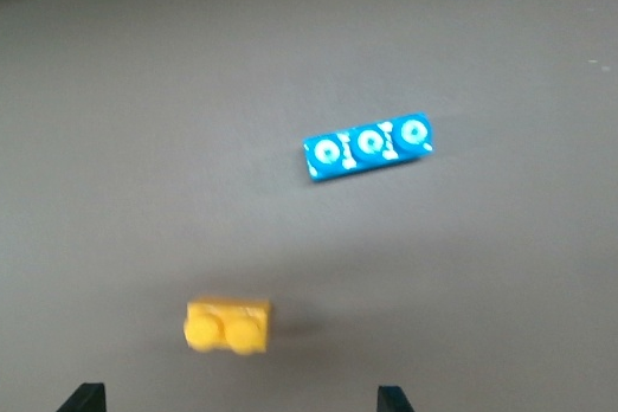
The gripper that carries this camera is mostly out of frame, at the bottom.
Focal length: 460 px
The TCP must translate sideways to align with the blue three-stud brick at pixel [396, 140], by 10.0 centimeters right.
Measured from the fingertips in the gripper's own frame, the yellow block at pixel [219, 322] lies 3.1 centimeters left, 3.2 centimeters down and 18.6 centimeters forward.
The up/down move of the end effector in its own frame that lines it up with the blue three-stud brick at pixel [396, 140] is 10.6 centimeters up.
